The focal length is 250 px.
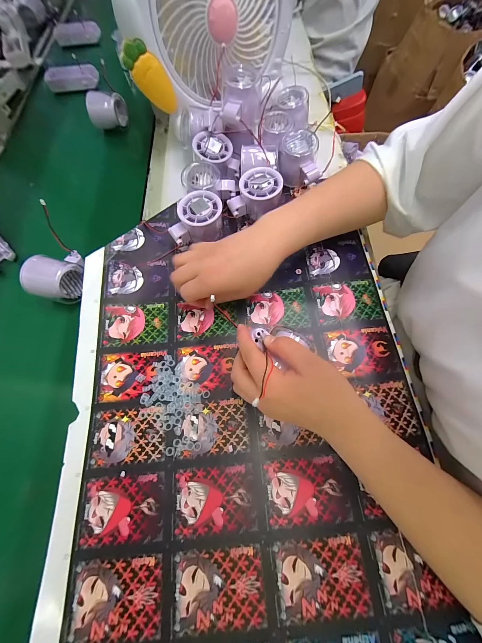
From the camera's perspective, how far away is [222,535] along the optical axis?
23.6cm

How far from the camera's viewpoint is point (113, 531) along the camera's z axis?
0.241 m

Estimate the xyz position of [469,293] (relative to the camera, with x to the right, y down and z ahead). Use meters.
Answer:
(0.186, -0.023, 0.201)

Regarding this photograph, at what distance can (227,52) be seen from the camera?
37.2 centimetres

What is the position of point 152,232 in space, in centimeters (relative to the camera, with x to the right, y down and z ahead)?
(-13.2, -13.3, 36.6)

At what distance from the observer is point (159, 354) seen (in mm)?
310

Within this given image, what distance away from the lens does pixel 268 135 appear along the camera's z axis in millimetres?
390

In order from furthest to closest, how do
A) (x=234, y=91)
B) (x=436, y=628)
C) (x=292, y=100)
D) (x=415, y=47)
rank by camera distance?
(x=415, y=47), (x=292, y=100), (x=234, y=91), (x=436, y=628)

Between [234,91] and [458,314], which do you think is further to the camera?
[234,91]

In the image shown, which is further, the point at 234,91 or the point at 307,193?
the point at 234,91

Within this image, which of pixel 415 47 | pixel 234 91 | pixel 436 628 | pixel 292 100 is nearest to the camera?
pixel 436 628

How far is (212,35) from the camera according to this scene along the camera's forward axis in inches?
13.55

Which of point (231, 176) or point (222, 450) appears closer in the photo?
point (222, 450)

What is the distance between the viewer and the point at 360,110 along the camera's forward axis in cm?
94.2

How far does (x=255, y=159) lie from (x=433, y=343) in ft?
1.100

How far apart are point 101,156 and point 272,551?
0.683 metres

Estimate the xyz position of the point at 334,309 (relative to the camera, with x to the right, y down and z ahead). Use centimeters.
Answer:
(12.0, -1.5, 31.6)

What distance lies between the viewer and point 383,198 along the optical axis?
0.291 meters

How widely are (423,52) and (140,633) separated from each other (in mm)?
1936

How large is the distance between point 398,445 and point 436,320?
0.120 metres

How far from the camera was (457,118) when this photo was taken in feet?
0.749

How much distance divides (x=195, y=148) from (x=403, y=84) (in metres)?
1.444

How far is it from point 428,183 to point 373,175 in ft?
0.183
